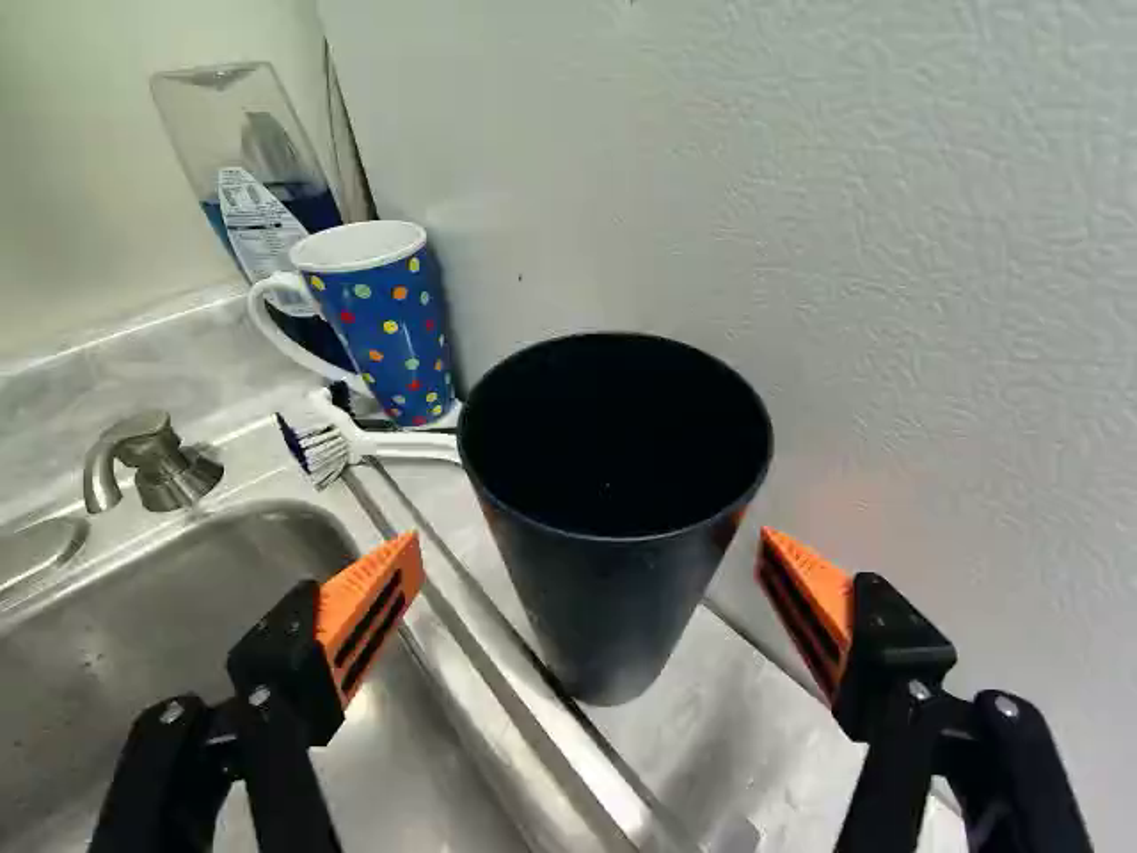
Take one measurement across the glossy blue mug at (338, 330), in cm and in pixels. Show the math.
Physical size ~ 12.6 cm
Opposite edges: (270, 339), (443, 317)
Apparent size = sqrt((443 - 270)**2 + (339 - 317)**2) = 174 px
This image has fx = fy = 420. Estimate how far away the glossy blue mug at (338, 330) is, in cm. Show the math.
Distance from the camera = focal length * physical size / apparent size = 420 * 12.6 / 174 = 30.4 cm
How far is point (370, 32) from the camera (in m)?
0.246
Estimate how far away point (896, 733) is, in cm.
9.3
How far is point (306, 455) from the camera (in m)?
0.294
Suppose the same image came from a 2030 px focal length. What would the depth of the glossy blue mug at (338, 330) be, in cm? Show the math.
Distance from the camera = focal length * physical size / apparent size = 2030 * 12.6 / 174 = 147.0 cm
